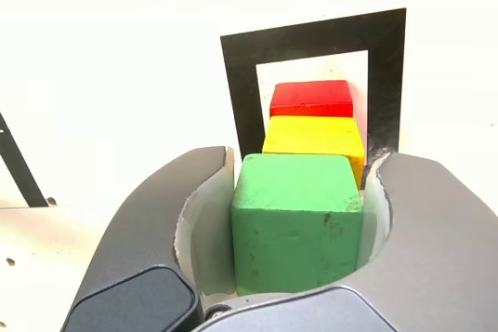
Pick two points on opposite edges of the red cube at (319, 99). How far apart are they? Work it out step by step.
Real span ~ 4.1 cm
Endpoints: (271, 99), (352, 99)
Span in pixels = 352 - 271 = 81 px
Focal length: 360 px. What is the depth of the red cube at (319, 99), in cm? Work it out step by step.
Distance from the camera = focal length * real span / span in pixels = 360 * 4.1 / 81 = 18.2 cm
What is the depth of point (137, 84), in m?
0.23
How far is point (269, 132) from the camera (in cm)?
16.5
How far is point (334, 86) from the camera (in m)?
0.20
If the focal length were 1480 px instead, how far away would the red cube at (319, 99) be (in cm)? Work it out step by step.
Distance from the camera = focal length * real span / span in pixels = 1480 * 4.1 / 81 = 74.9 cm
